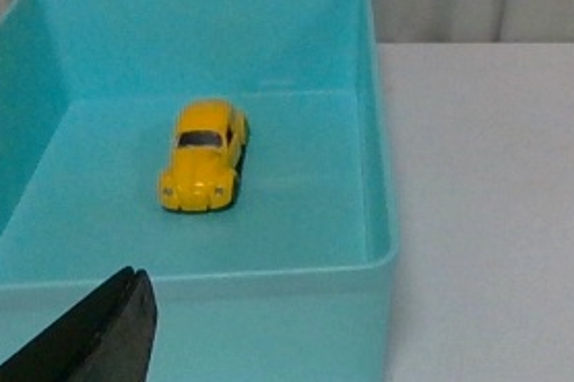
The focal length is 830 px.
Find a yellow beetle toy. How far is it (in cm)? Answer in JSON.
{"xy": [203, 157], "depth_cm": 49.7}
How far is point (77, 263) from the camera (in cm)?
47.0
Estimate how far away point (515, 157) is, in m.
0.578
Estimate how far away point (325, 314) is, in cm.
33.4
